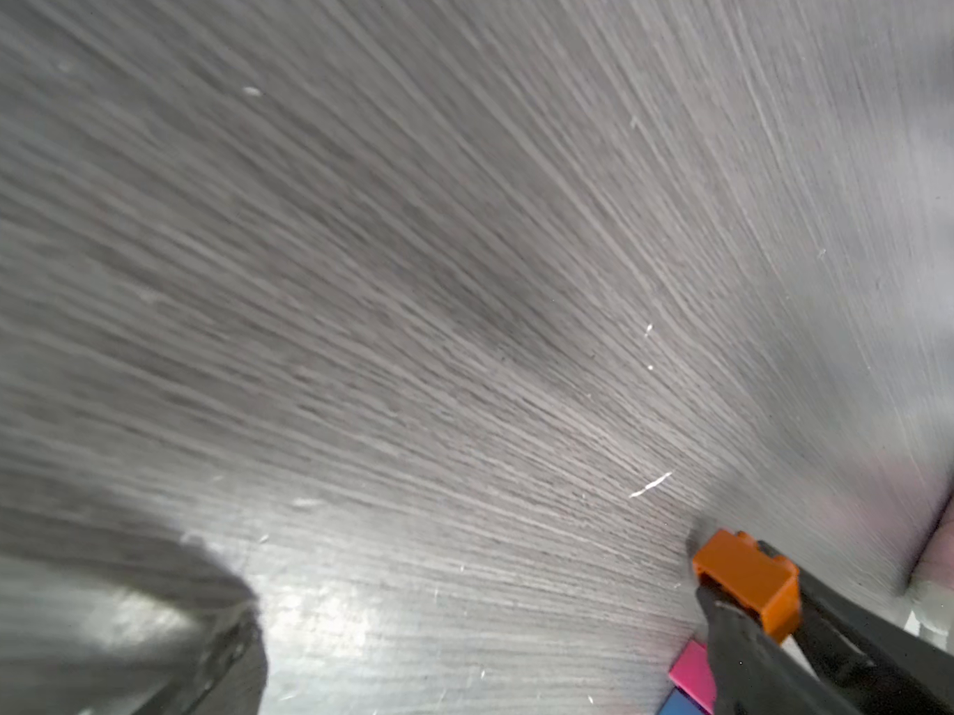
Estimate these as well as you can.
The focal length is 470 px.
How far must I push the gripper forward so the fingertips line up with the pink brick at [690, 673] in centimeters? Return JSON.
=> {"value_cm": 7.6}
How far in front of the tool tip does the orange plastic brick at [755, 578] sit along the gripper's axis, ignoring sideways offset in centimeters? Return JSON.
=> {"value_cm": 6.1}
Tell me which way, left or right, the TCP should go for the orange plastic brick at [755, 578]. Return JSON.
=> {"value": "right"}
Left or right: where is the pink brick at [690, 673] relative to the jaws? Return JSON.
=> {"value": "right"}
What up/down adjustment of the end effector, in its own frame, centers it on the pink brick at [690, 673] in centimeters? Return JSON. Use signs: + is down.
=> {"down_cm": 12.1}
